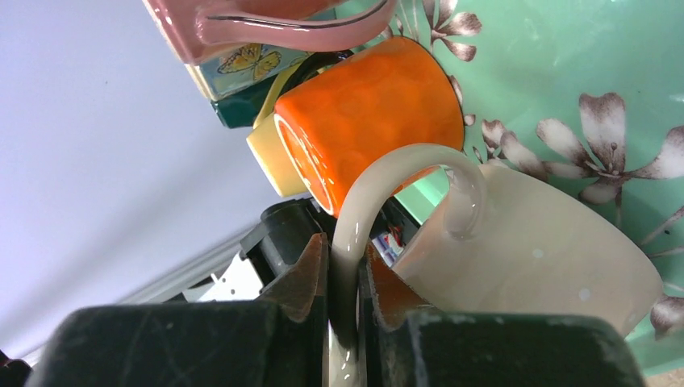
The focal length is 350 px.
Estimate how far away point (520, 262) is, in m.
0.138
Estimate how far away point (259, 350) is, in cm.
3.4
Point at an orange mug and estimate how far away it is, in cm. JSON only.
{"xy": [376, 106], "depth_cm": 18.1}
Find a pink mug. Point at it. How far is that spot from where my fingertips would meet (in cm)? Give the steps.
Where the fingertips would meet: pixel (343, 260), depth ≈ 14.8 cm
Pink mug: pixel (207, 27), depth ≈ 16.1 cm
Forward = object depth - fingertip depth = 16.1 - 14.8 = 1.3 cm
Right of the fingertips ≈ -6.3 cm
Down from the fingertips ≈ -10.5 cm
Straight-line distance = √(forward² + right² + down²) = √(1.3² + (-6.3)² + (-10.5)²) = 12.3 cm
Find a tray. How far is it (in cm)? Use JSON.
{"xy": [564, 66], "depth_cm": 12.8}
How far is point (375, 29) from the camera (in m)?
0.167
